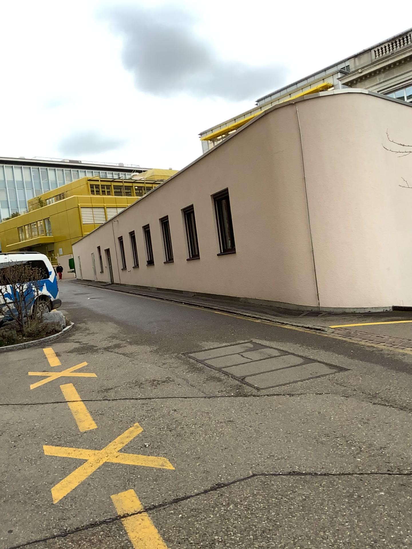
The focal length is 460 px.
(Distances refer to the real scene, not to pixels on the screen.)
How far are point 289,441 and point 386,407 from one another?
41.2 inches

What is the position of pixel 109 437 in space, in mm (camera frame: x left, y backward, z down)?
(786, -3750, 1391)

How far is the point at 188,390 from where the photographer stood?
188 inches

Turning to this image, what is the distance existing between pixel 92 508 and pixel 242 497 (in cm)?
88

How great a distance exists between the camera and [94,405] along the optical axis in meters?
4.47

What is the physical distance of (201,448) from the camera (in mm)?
3369

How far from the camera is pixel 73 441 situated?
371 cm

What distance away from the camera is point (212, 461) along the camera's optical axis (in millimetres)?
3152

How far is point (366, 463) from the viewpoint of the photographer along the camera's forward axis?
116 inches

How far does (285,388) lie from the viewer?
15.1 feet

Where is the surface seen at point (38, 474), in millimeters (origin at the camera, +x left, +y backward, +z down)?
(1166, -3193, 1440)

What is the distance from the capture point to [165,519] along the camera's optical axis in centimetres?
251

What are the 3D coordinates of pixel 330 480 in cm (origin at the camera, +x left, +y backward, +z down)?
(-76, -276, 129)

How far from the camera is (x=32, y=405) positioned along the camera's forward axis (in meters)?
4.64
